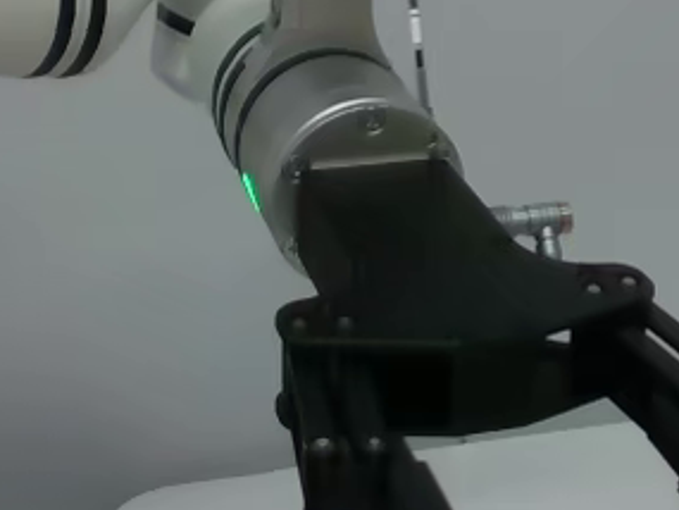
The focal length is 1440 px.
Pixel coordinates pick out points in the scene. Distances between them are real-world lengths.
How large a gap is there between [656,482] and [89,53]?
392mm

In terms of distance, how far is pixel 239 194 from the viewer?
0.80 metres

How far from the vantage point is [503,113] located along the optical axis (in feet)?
2.57

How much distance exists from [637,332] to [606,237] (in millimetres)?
451

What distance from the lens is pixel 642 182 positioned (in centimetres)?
79.3

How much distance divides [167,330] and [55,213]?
0.09 meters

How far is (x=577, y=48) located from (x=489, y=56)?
0.05m

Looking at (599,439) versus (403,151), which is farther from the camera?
(599,439)

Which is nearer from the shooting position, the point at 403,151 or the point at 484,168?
the point at 403,151

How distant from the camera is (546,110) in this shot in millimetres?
781

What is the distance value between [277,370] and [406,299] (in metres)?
0.48

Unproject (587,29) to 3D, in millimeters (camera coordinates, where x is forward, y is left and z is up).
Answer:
(768, -133, 121)

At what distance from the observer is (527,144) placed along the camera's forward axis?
787 mm

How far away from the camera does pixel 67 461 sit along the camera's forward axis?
83.8cm

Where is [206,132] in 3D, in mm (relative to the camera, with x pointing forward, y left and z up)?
(786, 72, 67)

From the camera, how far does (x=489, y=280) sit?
358 mm

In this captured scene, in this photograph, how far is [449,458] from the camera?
0.80 m

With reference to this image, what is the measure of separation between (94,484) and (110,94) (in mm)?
228

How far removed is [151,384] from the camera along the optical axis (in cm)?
82.6

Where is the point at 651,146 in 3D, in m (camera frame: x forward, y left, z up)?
(0.787, -0.172, 0.060)
